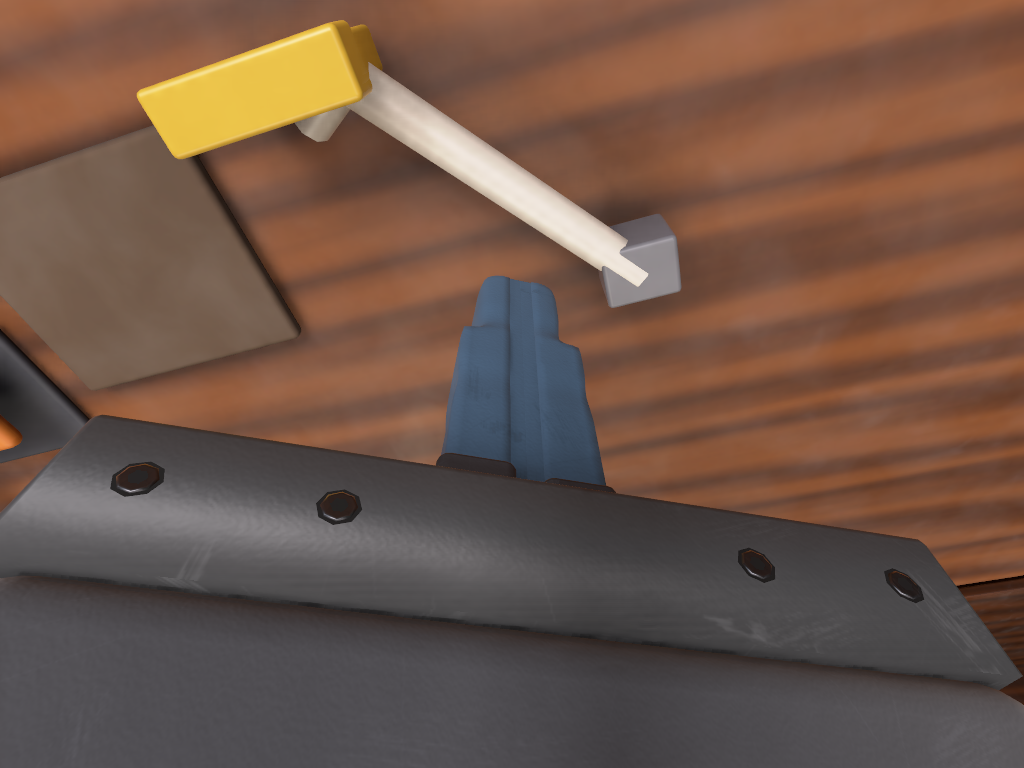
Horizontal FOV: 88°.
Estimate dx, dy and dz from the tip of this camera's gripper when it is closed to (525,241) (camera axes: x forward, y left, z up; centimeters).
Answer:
(8.7, -0.6, 4.3)

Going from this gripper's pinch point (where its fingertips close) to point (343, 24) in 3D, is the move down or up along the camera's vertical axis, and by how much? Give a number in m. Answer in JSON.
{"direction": "up", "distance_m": 0.078}

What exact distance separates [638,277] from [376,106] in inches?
4.42

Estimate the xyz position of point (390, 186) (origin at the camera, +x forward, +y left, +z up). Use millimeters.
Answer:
(223, 51, 83)

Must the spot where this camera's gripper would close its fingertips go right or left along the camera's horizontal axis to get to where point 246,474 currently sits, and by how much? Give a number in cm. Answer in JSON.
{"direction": "left", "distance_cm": 3.0}

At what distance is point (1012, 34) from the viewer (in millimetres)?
194

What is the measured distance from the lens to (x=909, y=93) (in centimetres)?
20.5

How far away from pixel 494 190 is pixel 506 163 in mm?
10

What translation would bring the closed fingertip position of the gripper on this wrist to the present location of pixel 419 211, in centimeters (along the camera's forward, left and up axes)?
(7.8, 4.0, 5.3)

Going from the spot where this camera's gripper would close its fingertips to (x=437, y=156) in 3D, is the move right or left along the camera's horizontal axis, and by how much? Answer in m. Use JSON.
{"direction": "left", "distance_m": 0.026}

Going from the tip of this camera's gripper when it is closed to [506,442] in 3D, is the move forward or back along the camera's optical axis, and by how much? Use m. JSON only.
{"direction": "back", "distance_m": 0.060}

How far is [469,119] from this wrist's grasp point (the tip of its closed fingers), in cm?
10.2

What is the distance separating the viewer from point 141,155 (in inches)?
8.14

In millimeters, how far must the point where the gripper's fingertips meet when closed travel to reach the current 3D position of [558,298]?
108

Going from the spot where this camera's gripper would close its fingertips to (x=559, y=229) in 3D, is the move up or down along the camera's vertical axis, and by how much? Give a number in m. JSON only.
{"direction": "up", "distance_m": 0.037}

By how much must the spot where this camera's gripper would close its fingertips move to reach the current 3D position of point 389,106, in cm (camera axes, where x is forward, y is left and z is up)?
(2.2, 4.0, 6.9)

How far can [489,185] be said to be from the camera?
0.619ft

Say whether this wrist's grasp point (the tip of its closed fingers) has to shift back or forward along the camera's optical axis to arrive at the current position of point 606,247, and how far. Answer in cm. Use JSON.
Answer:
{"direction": "forward", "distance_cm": 5.2}

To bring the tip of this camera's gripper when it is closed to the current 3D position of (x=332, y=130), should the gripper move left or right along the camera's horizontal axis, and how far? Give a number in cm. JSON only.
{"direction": "left", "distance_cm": 6.3}
